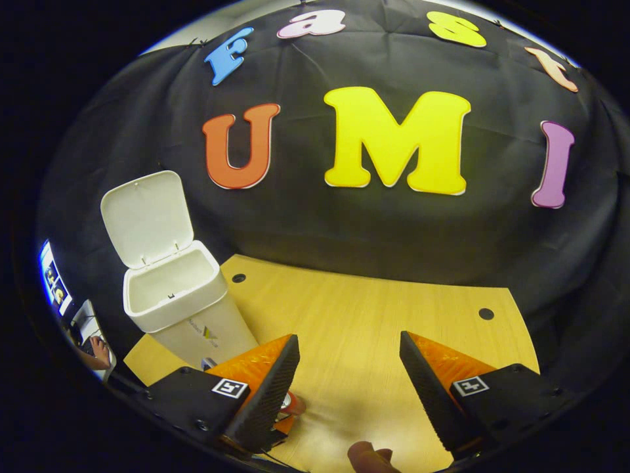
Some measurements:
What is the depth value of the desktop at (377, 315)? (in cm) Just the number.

50.7

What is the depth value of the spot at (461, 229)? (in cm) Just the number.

45.5

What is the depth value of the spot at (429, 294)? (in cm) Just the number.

54.8

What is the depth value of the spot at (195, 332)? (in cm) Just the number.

27.2

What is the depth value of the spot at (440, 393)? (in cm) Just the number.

5.6

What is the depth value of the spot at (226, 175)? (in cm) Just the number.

65.0

